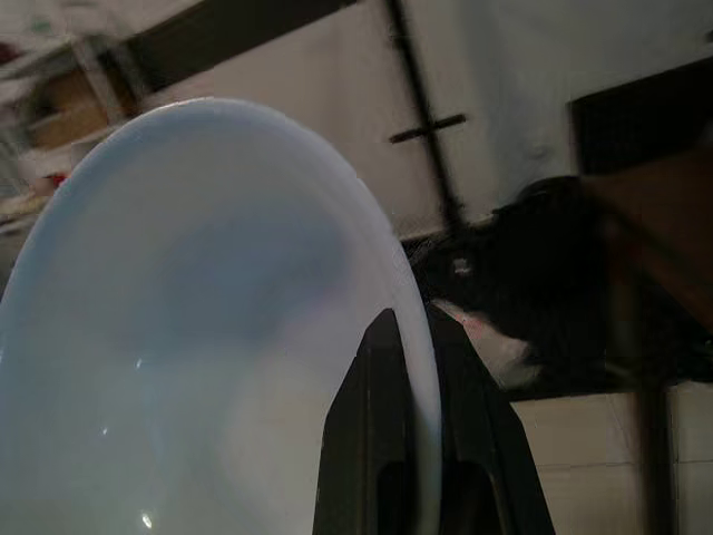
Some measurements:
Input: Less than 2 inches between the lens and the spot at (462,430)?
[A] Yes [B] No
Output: [B] No
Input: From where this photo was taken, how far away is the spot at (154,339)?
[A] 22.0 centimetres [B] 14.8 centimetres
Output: [B] 14.8 centimetres
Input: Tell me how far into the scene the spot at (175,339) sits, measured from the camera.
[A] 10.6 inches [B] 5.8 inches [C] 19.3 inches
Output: [B] 5.8 inches
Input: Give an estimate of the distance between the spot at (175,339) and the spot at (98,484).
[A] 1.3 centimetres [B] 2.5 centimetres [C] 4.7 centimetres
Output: [C] 4.7 centimetres
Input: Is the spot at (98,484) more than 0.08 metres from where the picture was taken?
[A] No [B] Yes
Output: [B] Yes
